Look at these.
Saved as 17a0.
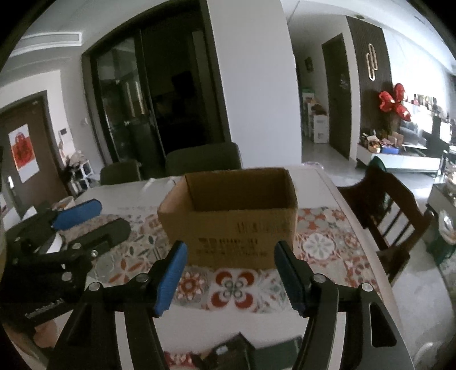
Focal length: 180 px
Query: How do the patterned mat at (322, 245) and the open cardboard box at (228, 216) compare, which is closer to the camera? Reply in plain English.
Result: The open cardboard box, by the look of it.
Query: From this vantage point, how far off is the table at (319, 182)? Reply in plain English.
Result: 55.8 centimetres.
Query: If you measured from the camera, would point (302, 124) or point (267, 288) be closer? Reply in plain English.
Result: Point (267, 288) is nearer.
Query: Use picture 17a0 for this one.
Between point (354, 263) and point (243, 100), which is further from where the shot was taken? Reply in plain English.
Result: Point (243, 100) is farther.
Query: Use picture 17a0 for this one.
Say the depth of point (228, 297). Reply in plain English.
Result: Somewhere near 28.2 centimetres.
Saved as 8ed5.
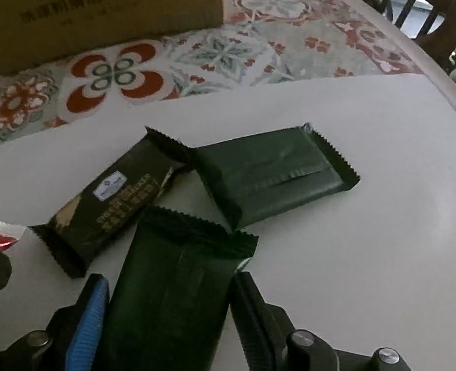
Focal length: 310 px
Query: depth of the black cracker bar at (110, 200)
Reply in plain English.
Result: The black cracker bar at (110, 200) sits about 14.5 centimetres away.
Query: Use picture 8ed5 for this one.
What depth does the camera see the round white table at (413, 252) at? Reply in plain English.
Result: Estimated at 14.6 centimetres.
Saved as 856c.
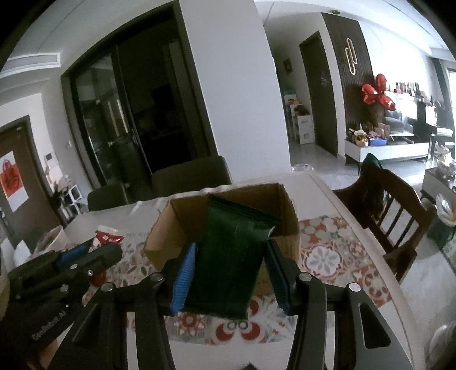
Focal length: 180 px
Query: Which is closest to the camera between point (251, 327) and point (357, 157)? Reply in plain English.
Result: It looks like point (251, 327) is nearer.
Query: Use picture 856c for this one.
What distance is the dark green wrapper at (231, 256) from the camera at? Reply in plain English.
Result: Close to 10.6 centimetres.
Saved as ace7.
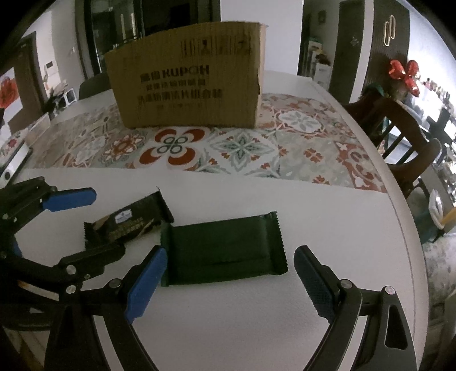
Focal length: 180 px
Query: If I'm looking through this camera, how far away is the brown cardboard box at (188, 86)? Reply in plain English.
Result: 19.1 centimetres from the camera.
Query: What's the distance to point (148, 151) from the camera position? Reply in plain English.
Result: It's 21.0 centimetres away.
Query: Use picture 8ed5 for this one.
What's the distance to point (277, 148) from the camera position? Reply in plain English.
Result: Roughly 16.5 centimetres from the viewpoint.
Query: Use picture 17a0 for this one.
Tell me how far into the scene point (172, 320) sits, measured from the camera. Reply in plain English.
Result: It's roughly 24.6 centimetres from the lens.
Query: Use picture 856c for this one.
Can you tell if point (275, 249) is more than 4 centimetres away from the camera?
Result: yes
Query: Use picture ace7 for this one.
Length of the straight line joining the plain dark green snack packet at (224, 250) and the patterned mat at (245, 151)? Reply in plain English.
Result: Straight line: 12.3 centimetres.
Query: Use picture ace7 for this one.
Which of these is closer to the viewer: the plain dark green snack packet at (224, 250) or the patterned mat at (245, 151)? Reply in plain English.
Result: The plain dark green snack packet, it seems.
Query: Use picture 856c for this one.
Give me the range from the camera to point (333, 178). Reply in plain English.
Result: About 190.8 centimetres from the camera.
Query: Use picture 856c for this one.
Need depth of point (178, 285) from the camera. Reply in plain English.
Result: It's 7.2 centimetres away.
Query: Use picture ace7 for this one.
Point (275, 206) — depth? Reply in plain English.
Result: The camera is 15.3 centimetres from point (275, 206).
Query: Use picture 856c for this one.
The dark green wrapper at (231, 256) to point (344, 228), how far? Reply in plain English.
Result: It comes to 38.0 centimetres.
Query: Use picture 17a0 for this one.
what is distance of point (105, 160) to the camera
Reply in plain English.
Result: Looks like 167.3 centimetres.
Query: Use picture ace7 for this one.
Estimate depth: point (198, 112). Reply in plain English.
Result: 22.3 centimetres from the camera.
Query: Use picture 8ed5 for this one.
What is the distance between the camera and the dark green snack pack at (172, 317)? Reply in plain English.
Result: Somewhere near 10.0 centimetres.
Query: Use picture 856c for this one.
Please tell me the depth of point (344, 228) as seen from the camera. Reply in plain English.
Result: Point (344, 228) sits about 36.0 centimetres away.
